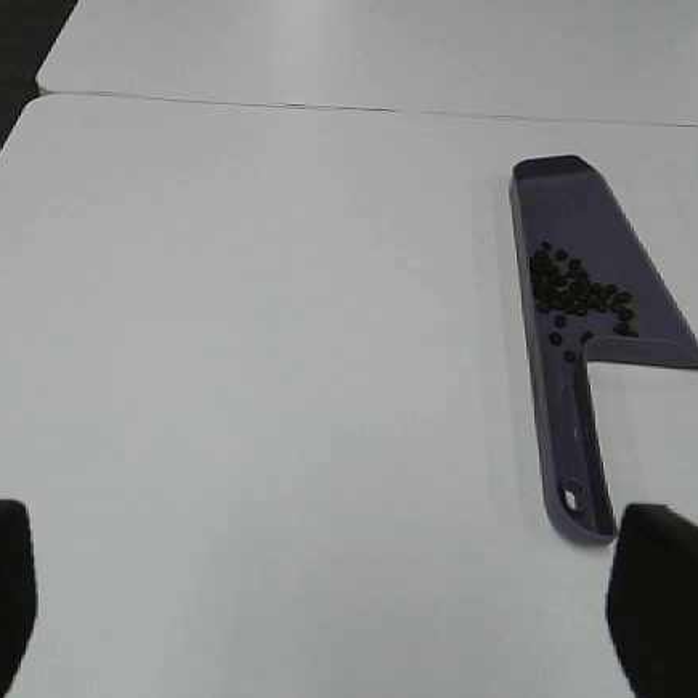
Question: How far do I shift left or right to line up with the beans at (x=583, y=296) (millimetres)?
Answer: 172mm right, approximately.

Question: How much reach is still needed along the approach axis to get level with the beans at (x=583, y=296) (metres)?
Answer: I'd say 0.392m.

